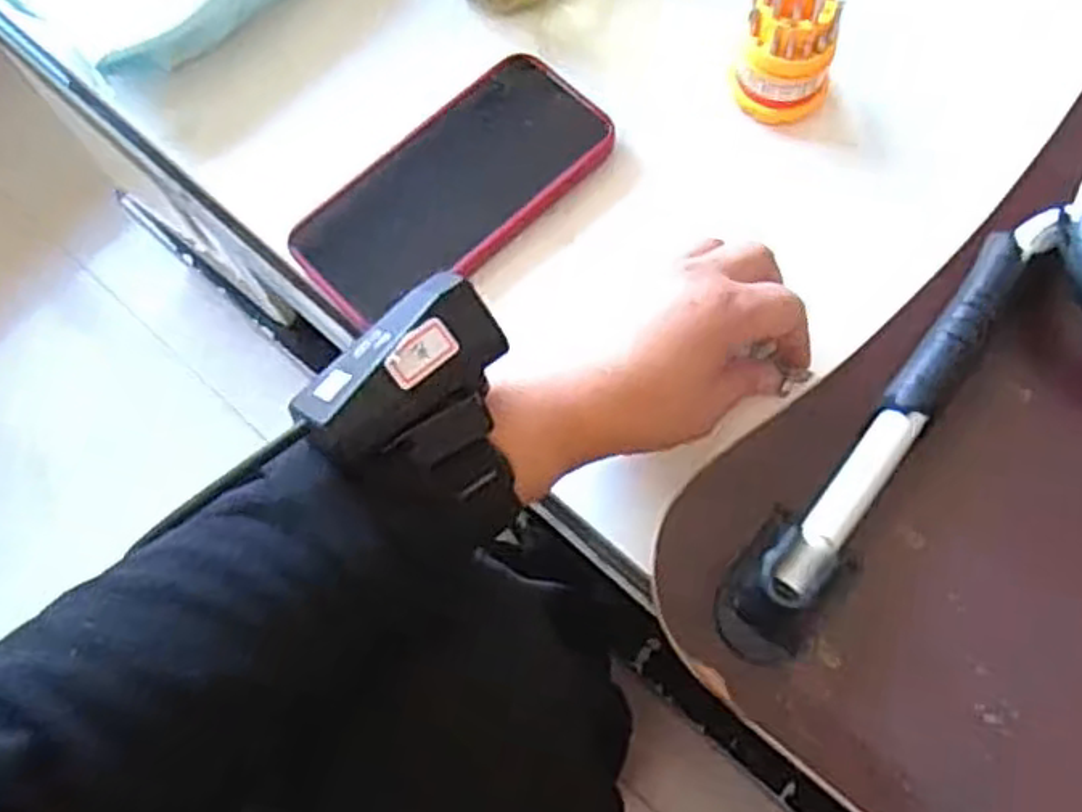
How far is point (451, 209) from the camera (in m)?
0.445
